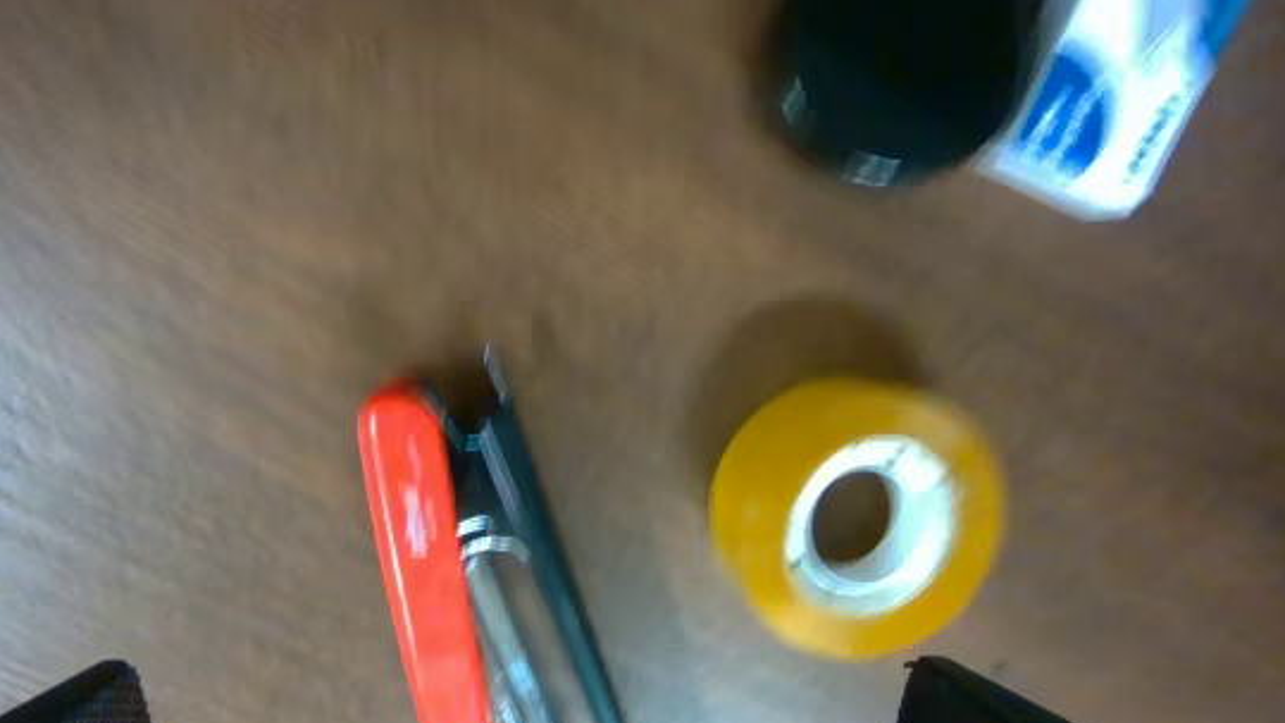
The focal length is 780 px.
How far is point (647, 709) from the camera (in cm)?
17.9
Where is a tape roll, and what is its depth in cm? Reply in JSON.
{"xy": [852, 607], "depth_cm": 15.6}
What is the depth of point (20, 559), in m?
0.166
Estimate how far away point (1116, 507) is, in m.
0.174
